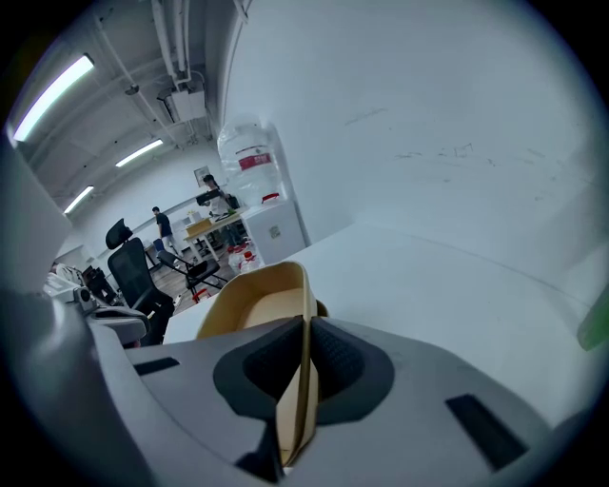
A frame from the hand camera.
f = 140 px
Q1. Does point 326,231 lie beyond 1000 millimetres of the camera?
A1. no

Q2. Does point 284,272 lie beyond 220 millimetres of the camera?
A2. no

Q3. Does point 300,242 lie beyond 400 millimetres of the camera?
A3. yes

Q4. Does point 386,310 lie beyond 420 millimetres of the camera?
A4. no

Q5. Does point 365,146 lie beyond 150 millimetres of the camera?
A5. yes

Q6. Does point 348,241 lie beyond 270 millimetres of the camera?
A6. yes

